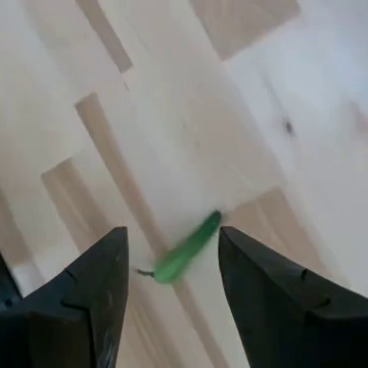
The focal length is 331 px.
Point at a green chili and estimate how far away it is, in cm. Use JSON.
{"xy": [184, 251], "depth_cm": 18.8}
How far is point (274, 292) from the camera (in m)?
0.068
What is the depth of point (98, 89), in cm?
19.5
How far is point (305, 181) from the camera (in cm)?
17.1
